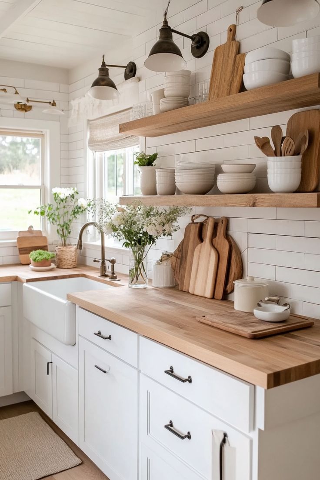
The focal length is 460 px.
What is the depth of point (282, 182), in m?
1.851
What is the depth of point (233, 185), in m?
2.107
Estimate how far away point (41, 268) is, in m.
3.670
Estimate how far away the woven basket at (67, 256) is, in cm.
387.5
